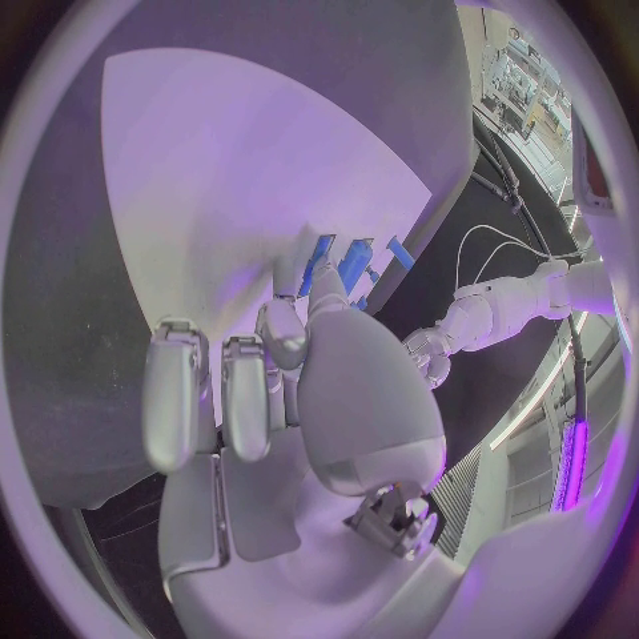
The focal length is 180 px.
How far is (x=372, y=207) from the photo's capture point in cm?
15.9

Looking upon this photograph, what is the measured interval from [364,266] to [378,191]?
0.063 metres

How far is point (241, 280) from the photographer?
113 mm

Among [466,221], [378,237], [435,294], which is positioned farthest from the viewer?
[435,294]

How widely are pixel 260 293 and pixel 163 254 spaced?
77 millimetres

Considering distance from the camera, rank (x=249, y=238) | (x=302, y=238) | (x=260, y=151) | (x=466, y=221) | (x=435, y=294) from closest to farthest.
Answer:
1. (x=260, y=151)
2. (x=249, y=238)
3. (x=302, y=238)
4. (x=466, y=221)
5. (x=435, y=294)

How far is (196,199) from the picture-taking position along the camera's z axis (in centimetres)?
6.1

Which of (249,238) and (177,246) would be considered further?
(249,238)

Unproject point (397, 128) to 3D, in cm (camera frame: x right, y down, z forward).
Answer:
(7.1, -12.8, 10.8)

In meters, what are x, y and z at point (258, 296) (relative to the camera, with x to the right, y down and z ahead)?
(-0.042, -0.014, 0.136)

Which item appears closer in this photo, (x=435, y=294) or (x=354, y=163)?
(x=354, y=163)

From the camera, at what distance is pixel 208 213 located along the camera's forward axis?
70 mm

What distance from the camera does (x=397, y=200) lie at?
18.5cm

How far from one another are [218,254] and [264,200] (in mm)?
34

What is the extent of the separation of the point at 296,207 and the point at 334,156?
3.6cm

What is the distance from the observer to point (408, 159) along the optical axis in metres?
0.143

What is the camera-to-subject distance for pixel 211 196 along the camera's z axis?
6.6 cm

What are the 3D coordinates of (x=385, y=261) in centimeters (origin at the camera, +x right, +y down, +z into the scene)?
(13.4, -8.4, 30.7)

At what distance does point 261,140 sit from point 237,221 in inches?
1.38

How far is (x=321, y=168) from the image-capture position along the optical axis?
9.5 centimetres

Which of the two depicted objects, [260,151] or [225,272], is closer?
[260,151]

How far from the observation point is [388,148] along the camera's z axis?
4.58 inches

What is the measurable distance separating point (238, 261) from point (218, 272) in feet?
0.043
